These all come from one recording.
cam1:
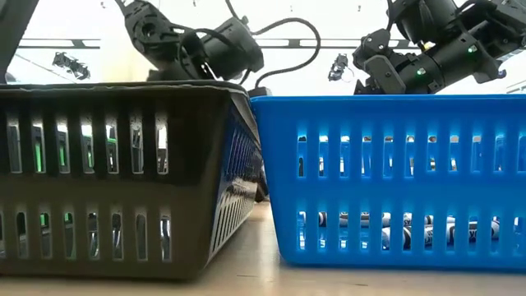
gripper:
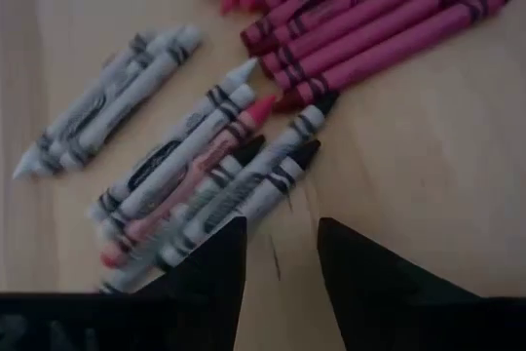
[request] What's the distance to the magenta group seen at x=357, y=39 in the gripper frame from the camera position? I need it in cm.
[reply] 11.6 cm
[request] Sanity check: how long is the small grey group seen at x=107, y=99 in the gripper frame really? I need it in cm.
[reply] 9.3 cm
